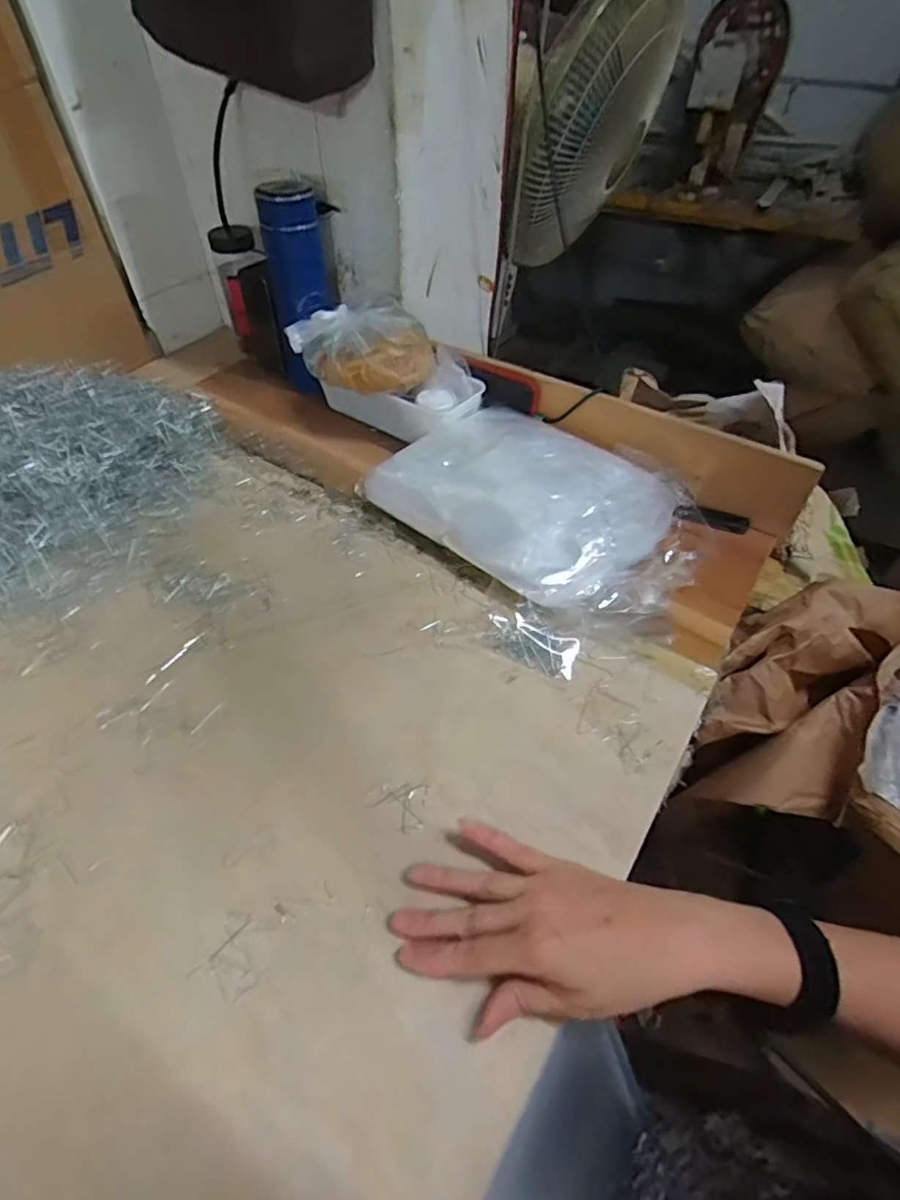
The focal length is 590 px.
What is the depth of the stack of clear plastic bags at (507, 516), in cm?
59.3
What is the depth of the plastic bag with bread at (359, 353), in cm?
65.2
